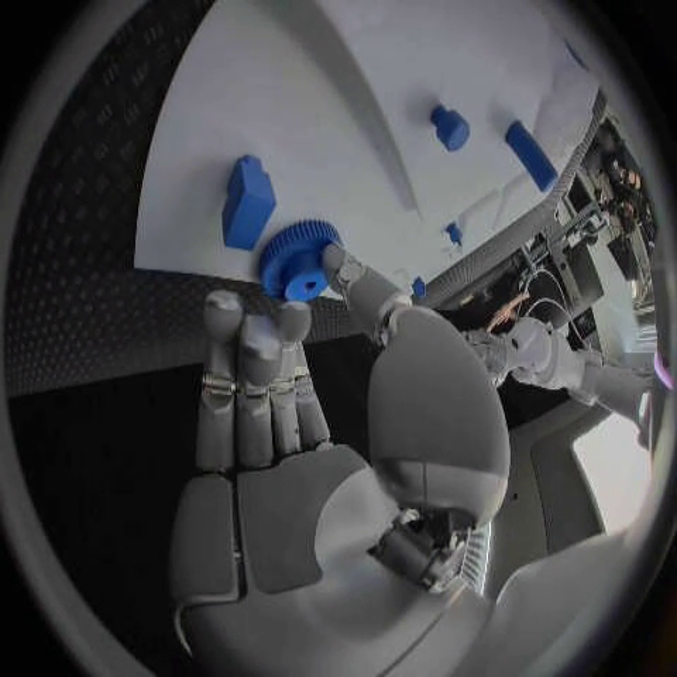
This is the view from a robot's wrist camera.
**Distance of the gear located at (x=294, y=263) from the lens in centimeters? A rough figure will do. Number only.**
11

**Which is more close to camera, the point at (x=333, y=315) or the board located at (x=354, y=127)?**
board located at (x=354, y=127)

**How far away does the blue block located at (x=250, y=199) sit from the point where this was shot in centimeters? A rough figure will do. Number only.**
5

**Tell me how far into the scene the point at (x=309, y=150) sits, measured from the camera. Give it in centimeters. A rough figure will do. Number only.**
7

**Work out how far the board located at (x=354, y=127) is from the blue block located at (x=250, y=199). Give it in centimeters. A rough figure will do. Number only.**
5

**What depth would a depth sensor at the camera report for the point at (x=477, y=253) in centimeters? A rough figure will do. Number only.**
31

